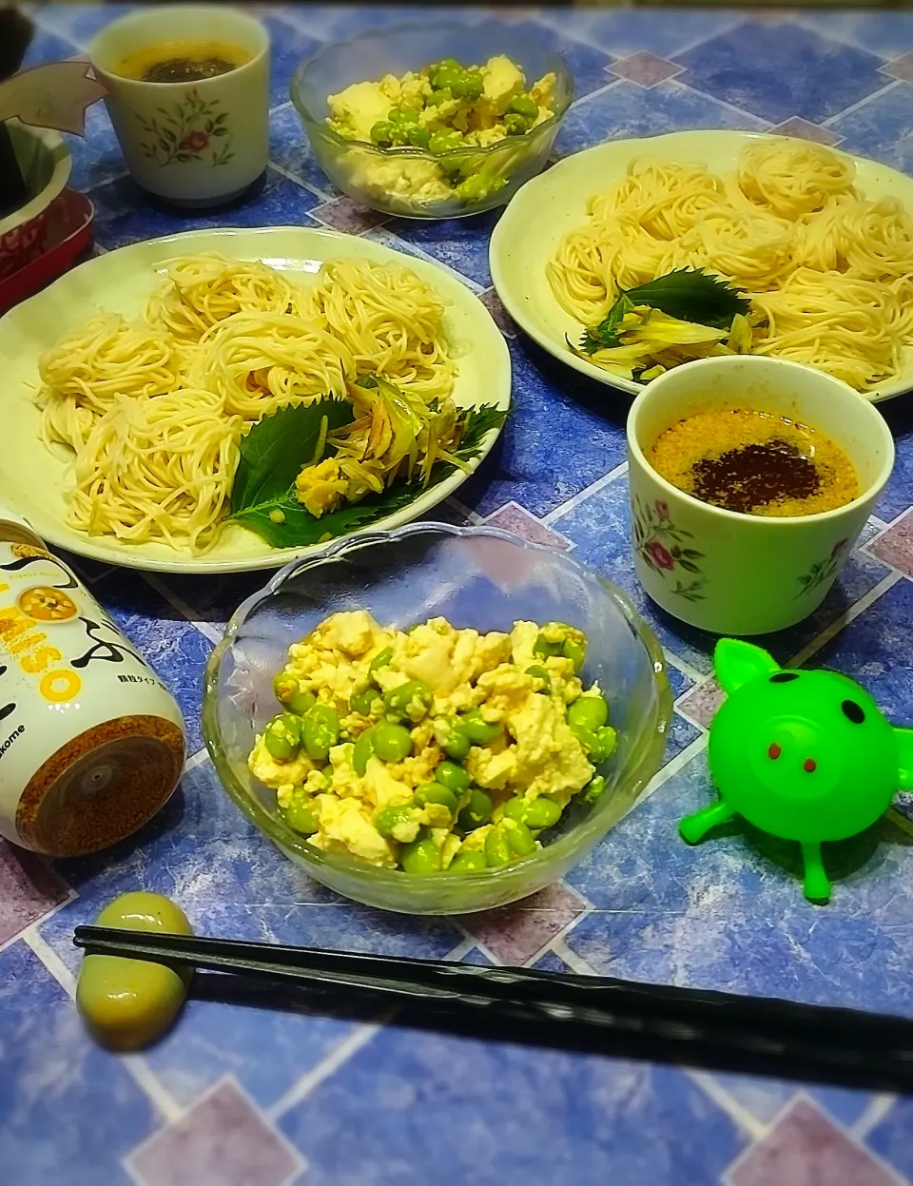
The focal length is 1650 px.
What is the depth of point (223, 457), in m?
0.556
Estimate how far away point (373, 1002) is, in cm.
43.7
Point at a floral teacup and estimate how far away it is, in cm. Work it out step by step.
Pixel: (731, 542)
Edges: (703, 628), (796, 364)
Apparent span = √((796 - 703)² + (628 - 364)²) = 280 px
Physical span ≈ 8.5 cm
Depth = focal length · physical span / apparent span = 1650 · 8.5 / 280 = 50.1 cm
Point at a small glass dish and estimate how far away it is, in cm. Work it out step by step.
Pixel: (406, 601)
Edges: (206, 676), (669, 694)
Apparent span = √((669 - 206)² + (694 - 676)²) = 463 px
Physical span ≈ 13.8 cm
Depth = focal length · physical span / apparent span = 1650 · 13.8 / 463 = 49.2 cm
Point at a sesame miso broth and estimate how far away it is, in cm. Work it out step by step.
Pixel: (755, 464)
Edges: (653, 445), (858, 480)
Apparent span = √((858 - 653)² + (480 - 445)²) = 208 px
Physical span ≈ 6.4 cm
Depth = focal length · physical span / apparent span = 1650 · 6.4 / 208 = 50.8 cm
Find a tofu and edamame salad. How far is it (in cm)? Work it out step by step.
Pixel: (433, 741)
Edges: (251, 752), (614, 730)
Apparent span = √((614 - 251)² + (752 - 730)²) = 364 px
Physical span ≈ 10.0 cm
Depth = focal length · physical span / apparent span = 1650 · 10.0 / 364 = 45.3 cm
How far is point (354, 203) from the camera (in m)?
0.717
